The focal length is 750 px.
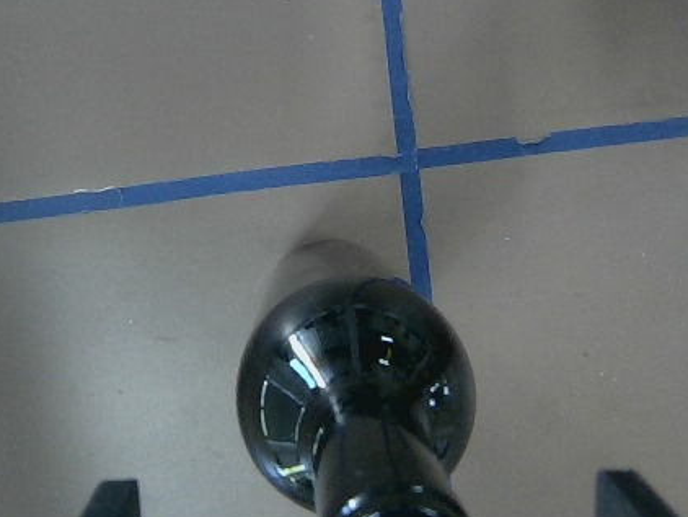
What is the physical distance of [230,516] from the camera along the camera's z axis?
390 millimetres

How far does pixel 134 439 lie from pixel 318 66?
0.208 metres

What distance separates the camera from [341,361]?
212 mm

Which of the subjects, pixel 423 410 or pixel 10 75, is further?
pixel 10 75

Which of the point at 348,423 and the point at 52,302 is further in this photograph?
the point at 52,302

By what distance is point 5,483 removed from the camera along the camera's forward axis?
0.383m

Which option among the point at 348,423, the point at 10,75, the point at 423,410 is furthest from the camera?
the point at 10,75

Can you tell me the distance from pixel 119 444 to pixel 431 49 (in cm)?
25.1

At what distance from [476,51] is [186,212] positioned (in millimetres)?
163

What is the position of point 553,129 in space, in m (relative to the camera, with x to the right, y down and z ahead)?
(0.103, -0.063, 0.371)

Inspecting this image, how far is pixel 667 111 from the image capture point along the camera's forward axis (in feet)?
1.223

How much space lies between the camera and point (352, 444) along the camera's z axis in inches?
6.72

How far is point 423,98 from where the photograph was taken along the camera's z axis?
36.6cm

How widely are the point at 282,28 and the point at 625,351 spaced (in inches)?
9.22

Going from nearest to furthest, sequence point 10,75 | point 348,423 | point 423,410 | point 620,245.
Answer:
point 348,423
point 423,410
point 10,75
point 620,245

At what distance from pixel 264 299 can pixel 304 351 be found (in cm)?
16.0

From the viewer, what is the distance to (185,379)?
0.380m

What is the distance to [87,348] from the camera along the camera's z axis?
0.375 meters

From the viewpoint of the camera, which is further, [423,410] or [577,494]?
[577,494]

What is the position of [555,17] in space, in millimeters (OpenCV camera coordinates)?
(103, -117, 364)

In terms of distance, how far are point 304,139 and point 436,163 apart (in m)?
0.066

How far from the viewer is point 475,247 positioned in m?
0.377

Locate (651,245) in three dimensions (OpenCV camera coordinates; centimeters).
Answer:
(15.3, -0.7, 38.1)
